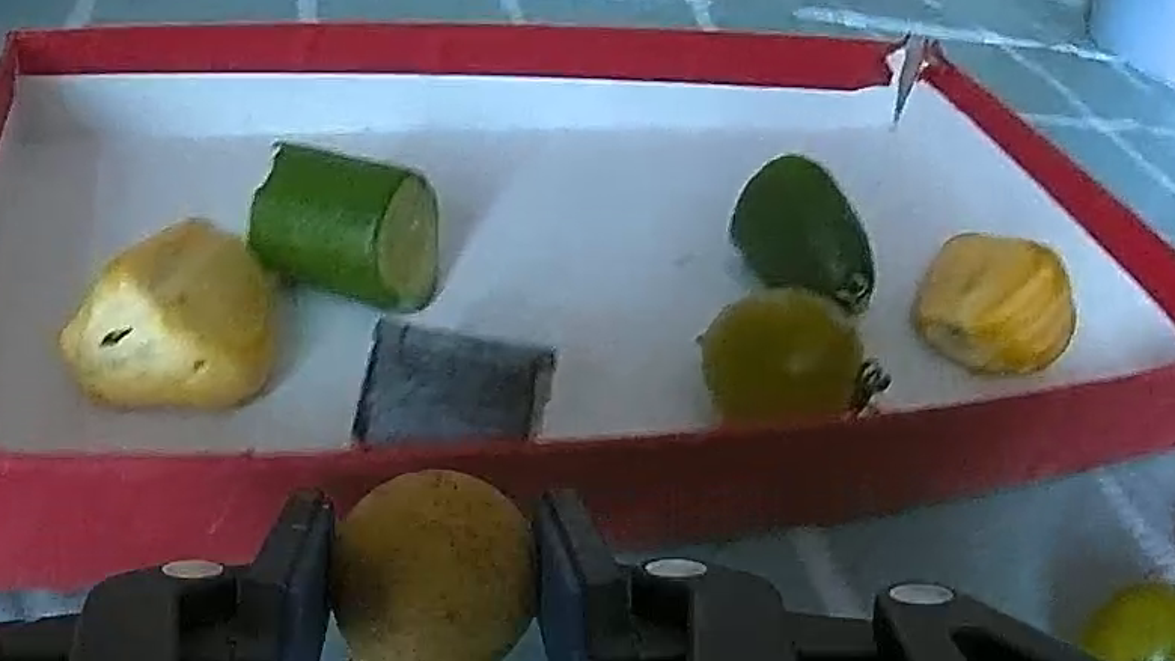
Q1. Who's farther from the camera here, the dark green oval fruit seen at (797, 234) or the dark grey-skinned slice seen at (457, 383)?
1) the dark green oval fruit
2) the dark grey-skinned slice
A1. 1

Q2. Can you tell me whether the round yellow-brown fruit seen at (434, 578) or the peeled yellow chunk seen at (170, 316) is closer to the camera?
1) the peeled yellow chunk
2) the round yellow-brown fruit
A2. 2

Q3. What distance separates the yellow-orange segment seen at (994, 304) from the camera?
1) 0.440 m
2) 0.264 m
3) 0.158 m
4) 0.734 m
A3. 2

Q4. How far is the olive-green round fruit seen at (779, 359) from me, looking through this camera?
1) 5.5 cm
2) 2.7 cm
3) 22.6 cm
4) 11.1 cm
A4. 3

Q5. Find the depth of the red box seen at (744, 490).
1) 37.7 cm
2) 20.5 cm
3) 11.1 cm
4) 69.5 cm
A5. 2

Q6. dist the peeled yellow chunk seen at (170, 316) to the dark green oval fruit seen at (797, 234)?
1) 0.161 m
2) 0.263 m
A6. 1

